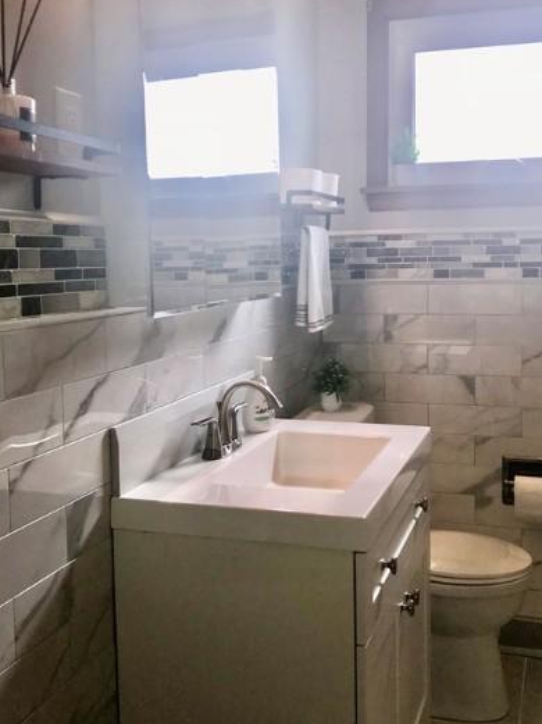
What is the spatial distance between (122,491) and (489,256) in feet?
5.83

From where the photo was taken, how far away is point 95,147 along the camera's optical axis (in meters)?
1.46

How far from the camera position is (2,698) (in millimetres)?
1350

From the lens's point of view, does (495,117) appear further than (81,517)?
Yes

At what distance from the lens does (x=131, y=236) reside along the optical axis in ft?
5.61

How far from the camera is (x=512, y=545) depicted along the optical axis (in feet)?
8.80

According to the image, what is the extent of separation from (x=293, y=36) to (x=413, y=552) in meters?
1.81

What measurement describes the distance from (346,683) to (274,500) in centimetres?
36

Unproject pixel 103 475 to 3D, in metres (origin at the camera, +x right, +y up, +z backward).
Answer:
(-0.33, -0.23, -1.62)

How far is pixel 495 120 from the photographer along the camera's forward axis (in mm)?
2949

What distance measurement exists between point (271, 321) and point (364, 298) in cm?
61

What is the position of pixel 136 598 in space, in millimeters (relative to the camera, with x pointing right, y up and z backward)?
(-271, -477, -1663)

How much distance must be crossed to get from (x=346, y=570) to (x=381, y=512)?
16 cm

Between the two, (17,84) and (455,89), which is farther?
(455,89)

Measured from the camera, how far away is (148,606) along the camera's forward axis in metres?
1.66

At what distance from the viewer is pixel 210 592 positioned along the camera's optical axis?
5.28 ft

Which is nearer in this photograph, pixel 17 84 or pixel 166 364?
pixel 17 84

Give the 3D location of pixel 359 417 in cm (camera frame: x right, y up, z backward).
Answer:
(31, -20, -287)

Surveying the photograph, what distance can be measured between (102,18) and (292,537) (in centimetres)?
109

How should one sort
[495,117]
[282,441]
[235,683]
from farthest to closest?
[495,117] > [282,441] > [235,683]

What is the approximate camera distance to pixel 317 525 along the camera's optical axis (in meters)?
1.53

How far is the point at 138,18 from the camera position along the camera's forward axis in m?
1.73

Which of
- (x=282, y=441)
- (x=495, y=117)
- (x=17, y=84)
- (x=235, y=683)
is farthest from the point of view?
(x=495, y=117)
